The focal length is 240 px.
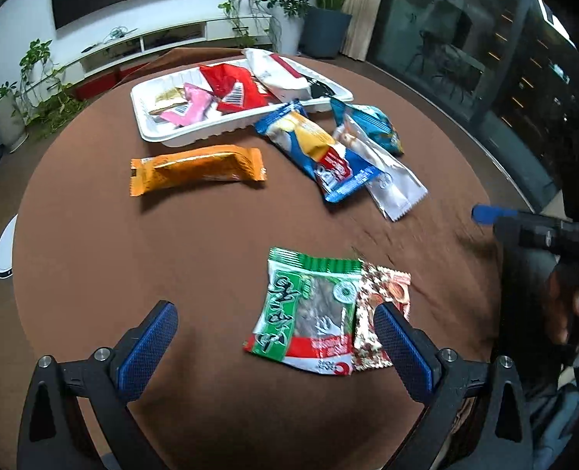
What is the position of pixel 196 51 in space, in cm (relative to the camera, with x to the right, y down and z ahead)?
(-19.7, -40.8, 38.2)

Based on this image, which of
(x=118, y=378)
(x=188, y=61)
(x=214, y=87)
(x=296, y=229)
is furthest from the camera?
(x=188, y=61)

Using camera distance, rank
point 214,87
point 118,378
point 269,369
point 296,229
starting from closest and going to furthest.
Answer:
1. point 118,378
2. point 269,369
3. point 296,229
4. point 214,87

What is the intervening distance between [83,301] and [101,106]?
36.7cm

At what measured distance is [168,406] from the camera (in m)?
0.10

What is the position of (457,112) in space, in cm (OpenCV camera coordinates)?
(185.6, -132.7, 186.2)

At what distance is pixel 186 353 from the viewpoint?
12.8 cm

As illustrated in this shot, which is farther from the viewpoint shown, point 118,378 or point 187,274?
point 187,274

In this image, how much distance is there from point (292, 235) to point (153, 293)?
0.380 ft

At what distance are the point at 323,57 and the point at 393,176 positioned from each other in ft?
7.72

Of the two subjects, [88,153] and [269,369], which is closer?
[269,369]

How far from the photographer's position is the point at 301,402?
11.9 centimetres

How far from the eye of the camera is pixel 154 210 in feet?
0.60

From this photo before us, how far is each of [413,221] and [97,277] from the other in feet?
0.94

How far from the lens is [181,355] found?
0.13m

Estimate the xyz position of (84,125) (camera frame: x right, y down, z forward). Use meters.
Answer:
(-0.325, -0.179, 0.246)

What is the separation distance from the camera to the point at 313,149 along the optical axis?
21.0 cm

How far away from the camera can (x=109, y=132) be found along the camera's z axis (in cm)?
24.1

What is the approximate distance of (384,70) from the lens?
2132 millimetres

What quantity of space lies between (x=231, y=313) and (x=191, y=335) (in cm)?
3.1

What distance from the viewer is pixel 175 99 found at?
24.8cm

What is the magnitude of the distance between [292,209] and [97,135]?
0.30 meters

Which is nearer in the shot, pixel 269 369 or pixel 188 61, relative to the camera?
pixel 269 369
